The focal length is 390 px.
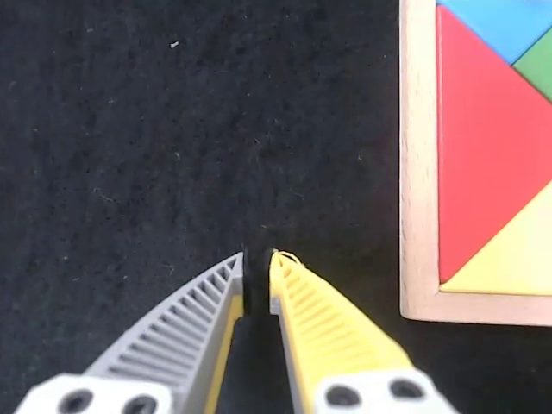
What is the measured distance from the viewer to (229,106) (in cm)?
14.2

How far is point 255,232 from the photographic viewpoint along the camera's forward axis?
13.7 cm

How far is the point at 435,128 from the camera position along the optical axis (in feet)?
0.433

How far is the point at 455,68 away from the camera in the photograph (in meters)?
0.132

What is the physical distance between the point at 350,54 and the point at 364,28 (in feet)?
0.035

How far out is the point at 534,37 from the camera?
0.449 ft

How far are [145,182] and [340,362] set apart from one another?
9.1cm

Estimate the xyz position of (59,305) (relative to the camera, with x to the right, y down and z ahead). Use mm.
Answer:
(-73, 36, 139)

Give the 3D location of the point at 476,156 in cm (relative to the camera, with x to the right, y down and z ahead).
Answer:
(6.9, -1.5, 12.9)

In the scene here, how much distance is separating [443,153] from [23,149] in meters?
0.149

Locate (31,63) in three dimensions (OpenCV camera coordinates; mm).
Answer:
(-88, -52, 148)

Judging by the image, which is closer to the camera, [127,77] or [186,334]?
[186,334]

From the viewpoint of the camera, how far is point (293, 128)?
0.140 metres

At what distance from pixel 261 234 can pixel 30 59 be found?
0.109 meters

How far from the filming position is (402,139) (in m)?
0.133

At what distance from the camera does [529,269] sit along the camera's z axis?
0.423 feet

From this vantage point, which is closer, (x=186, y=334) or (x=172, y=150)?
(x=186, y=334)

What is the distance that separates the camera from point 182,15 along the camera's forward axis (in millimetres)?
147

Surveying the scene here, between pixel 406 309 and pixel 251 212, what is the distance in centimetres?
6.1

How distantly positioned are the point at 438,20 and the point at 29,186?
0.156 metres
